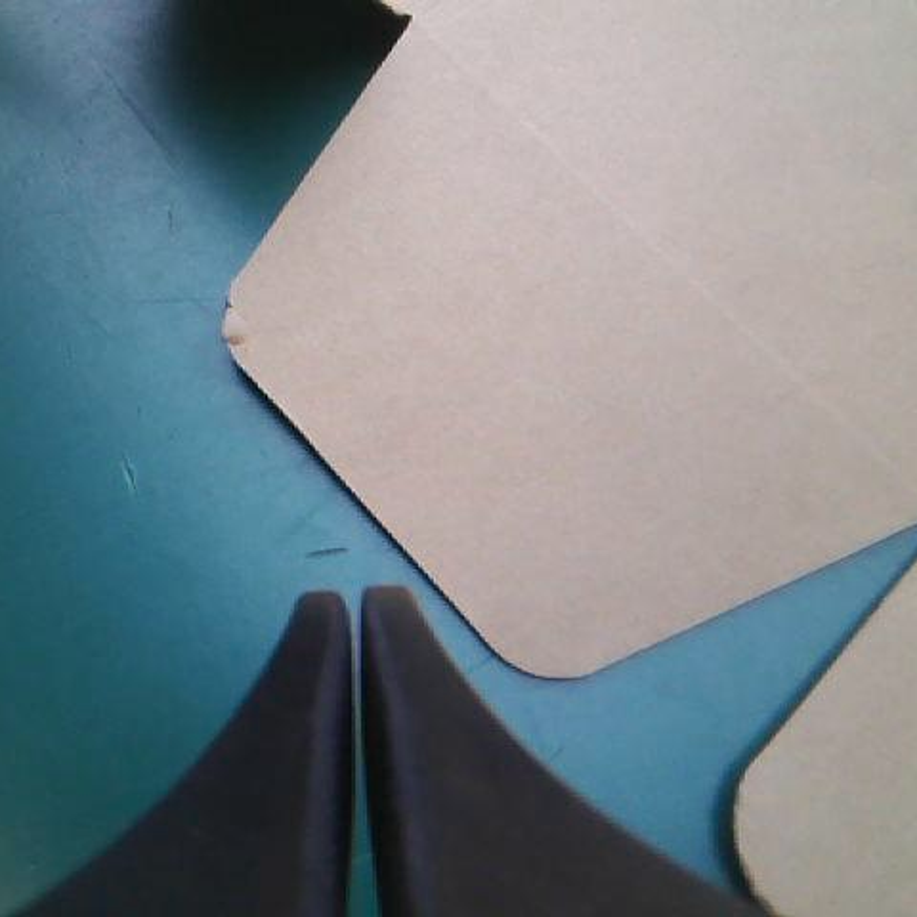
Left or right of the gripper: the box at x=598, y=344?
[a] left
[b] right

b

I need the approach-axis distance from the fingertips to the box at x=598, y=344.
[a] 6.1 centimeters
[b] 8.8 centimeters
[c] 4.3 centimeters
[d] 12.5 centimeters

d

